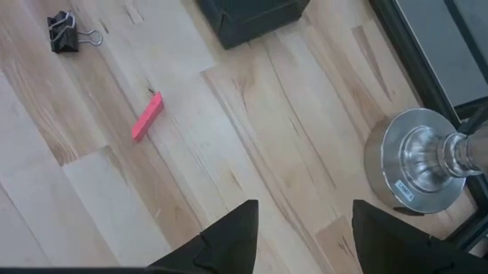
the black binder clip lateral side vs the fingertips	left
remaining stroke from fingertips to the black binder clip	187 millimeters
